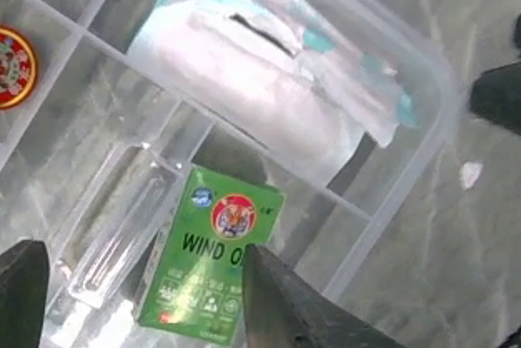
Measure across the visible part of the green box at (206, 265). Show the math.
Physical size: about 5.5 cm
Opposite edges: (181, 335), (238, 180)
Size in the image = sqrt((238 - 181)^2 + (335 - 180)^2) = 165 px
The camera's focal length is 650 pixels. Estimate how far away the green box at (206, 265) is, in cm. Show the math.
Depth = focal length * physical size / size in the image = 650 * 5.5 / 165 = 21.7 cm
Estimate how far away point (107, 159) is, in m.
0.221
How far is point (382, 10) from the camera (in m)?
0.230
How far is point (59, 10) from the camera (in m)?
0.207
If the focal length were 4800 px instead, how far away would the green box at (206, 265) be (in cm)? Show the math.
Depth = focal length * physical size / size in the image = 4800 * 5.5 / 165 = 160.0 cm
